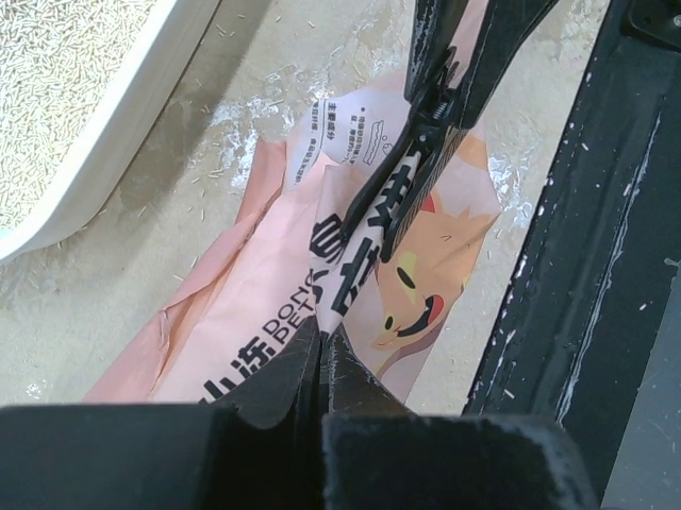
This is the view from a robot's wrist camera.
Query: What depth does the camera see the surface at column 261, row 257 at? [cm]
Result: 18.0 cm
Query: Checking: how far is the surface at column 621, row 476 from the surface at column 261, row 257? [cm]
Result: 29.2 cm
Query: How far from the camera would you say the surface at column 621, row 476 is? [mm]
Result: 284 mm
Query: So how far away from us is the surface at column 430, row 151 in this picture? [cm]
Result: 14.1 cm
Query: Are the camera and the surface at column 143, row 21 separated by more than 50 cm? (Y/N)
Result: N
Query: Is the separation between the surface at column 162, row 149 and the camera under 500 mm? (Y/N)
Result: Y
